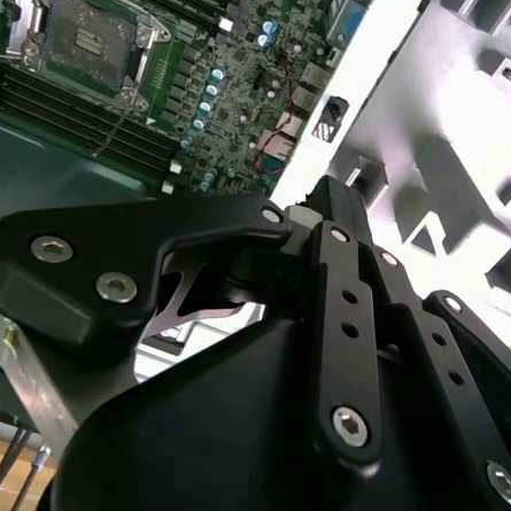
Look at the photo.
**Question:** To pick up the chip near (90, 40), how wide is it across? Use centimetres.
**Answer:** about 6.0 centimeters

